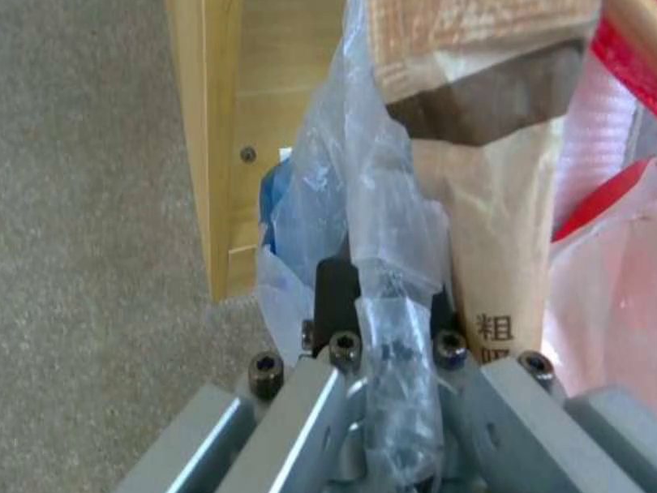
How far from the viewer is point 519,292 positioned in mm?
105

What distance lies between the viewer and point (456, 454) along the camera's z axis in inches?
3.84

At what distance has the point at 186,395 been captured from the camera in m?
0.417

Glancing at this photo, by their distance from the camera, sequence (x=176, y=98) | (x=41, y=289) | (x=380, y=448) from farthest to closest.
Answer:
(x=176, y=98) > (x=41, y=289) > (x=380, y=448)

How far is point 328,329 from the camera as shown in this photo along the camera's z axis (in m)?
0.111

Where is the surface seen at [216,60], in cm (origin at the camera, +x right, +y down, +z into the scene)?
(-5.4, -6.8, 19.4)

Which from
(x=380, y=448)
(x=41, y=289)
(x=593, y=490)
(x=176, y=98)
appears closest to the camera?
(x=593, y=490)

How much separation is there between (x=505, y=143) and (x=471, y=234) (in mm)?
22

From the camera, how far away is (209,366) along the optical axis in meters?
0.432

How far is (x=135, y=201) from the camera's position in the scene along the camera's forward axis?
0.465 metres

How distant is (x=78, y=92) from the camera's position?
480mm

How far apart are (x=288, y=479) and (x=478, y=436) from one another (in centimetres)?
4.9

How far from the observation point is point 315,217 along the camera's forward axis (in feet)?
0.513

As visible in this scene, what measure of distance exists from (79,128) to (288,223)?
16.43 inches

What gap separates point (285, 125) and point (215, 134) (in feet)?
0.702

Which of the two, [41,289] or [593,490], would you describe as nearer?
[593,490]

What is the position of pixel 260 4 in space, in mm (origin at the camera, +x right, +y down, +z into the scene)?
(-82, -221, 485)

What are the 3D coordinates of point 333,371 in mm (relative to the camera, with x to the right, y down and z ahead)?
(1, 21, 90)

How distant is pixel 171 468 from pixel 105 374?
39.6 centimetres

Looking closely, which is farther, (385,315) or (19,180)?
(19,180)

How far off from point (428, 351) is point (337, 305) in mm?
28

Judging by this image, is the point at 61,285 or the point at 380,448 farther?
the point at 61,285

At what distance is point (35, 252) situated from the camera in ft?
1.348
